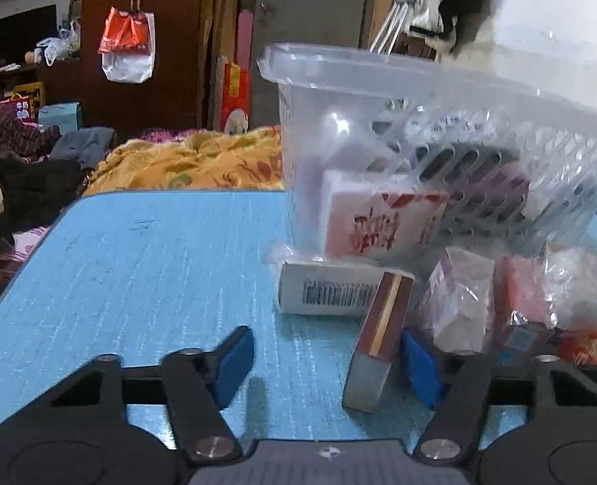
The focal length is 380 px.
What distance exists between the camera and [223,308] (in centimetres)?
20.4

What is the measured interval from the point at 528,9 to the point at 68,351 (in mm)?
1289

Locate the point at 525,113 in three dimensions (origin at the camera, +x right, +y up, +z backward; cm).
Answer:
(12.0, 7.0, -17.0)

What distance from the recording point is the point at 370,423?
0.146 m

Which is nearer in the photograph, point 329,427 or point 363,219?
point 329,427

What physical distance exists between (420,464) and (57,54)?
266.4 centimetres

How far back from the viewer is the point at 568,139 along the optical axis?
0.190m

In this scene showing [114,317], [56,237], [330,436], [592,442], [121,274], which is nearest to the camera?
[592,442]

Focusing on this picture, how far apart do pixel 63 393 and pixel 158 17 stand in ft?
7.778

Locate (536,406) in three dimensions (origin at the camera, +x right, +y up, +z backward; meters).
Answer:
(0.049, -0.034, -0.063)

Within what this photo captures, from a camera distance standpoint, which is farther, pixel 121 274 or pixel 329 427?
pixel 121 274

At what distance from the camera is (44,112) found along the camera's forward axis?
1.875 m

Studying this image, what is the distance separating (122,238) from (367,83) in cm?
19.8

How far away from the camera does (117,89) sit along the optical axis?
2.020 m

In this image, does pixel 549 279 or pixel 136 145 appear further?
pixel 136 145

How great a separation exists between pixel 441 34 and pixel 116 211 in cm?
133.9

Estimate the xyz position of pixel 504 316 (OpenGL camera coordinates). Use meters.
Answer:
(0.093, -0.034, -0.154)

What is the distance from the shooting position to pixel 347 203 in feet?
0.671

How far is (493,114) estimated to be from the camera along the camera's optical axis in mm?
173

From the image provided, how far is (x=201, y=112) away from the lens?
2.267m

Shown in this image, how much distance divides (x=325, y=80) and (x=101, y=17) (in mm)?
2376

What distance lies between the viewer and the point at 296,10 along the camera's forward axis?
2.234 metres

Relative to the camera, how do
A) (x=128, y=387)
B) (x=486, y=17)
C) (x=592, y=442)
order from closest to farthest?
(x=592, y=442) → (x=128, y=387) → (x=486, y=17)
